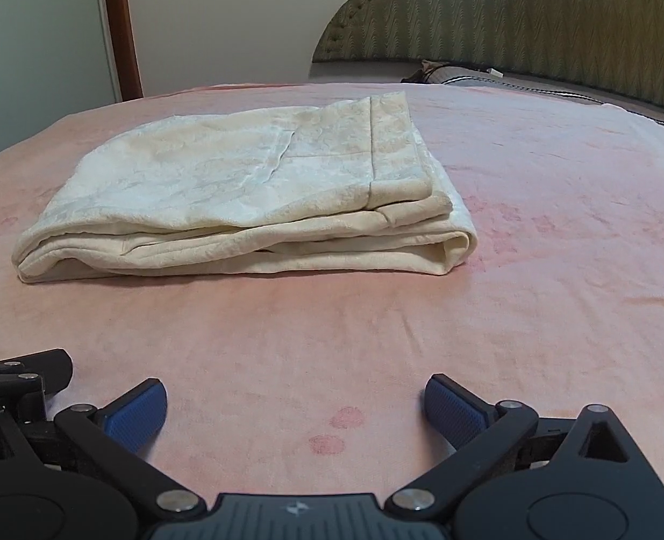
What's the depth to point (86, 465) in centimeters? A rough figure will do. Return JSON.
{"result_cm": 6}

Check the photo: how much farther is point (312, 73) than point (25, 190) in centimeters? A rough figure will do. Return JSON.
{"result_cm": 103}

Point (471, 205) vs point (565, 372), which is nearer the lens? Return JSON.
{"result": "point (565, 372)"}

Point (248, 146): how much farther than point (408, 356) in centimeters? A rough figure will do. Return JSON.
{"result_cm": 14}

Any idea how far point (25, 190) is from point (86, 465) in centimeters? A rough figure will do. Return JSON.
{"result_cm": 41}

